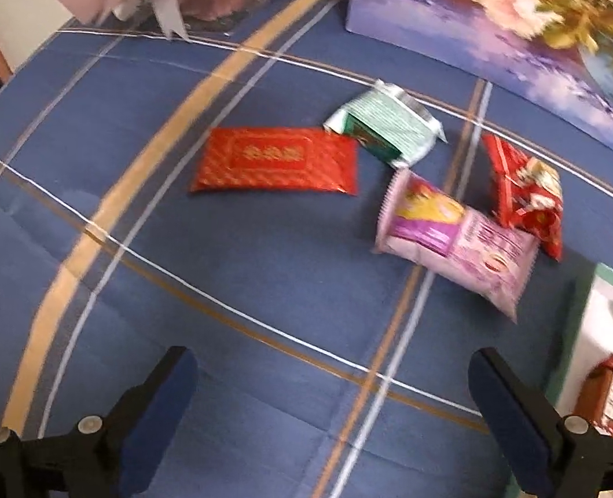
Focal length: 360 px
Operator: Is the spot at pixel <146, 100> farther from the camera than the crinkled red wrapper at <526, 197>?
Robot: Yes.
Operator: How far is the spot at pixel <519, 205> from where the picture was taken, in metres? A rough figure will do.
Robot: 0.19
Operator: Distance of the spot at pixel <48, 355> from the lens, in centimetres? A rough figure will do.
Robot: 21
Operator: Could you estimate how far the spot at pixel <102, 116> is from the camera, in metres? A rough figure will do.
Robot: 0.30
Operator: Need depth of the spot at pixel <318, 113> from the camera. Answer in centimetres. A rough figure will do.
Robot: 28
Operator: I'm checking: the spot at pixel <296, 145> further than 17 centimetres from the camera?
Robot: Yes.
